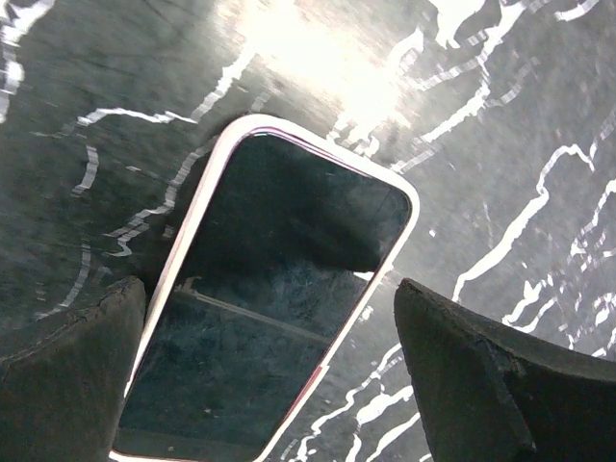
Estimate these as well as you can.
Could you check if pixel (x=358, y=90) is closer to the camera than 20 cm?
yes

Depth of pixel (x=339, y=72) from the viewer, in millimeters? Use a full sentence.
From where the picture was taken, pixel (x=339, y=72) is about 132 mm away.

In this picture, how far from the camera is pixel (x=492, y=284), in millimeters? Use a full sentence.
Pixel (x=492, y=284) has a depth from the camera of 196 mm.

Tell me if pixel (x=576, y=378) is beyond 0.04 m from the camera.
yes

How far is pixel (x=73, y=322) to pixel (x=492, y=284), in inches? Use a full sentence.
Pixel (x=73, y=322) and pixel (x=492, y=284) sit about 6.8 in from each other.

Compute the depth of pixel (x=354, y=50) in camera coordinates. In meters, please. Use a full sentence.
Pixel (x=354, y=50) sits 0.130 m from the camera.

